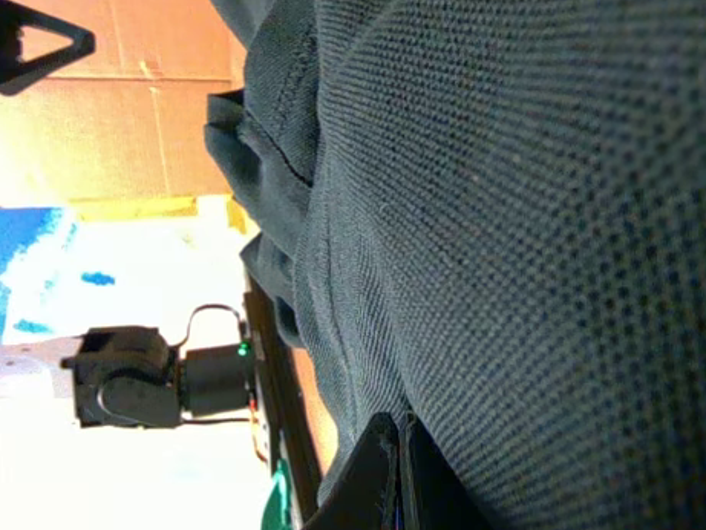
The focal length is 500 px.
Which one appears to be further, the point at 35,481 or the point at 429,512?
the point at 35,481

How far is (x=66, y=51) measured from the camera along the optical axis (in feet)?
1.21

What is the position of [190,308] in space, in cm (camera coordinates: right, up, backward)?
(-34.6, -9.4, -110.8)

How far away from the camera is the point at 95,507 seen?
123.0 cm

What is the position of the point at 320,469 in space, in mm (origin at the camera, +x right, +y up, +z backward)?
(-22, -143, -350)

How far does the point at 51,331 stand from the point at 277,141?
1099 millimetres

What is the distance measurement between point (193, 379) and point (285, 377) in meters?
0.09

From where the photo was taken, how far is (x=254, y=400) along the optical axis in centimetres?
44.0

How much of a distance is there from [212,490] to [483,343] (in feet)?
4.51

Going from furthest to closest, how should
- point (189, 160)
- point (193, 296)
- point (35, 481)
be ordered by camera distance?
1. point (35, 481)
2. point (193, 296)
3. point (189, 160)

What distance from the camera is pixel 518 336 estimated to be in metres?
0.06

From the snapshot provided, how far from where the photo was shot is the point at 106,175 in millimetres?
921

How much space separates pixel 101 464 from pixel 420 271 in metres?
1.36

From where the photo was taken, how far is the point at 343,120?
96 mm

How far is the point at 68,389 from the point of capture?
415 millimetres

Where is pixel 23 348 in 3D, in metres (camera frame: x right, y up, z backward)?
(-0.269, -0.069, -0.433)

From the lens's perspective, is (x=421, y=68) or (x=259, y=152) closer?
(x=421, y=68)

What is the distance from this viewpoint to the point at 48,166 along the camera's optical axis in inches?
35.25

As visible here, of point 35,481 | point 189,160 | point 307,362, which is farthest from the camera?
point 35,481

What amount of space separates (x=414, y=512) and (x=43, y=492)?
56.40 inches

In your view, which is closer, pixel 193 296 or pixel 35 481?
pixel 193 296

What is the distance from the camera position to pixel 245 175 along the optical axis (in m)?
0.20

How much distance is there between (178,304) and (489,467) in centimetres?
109.9
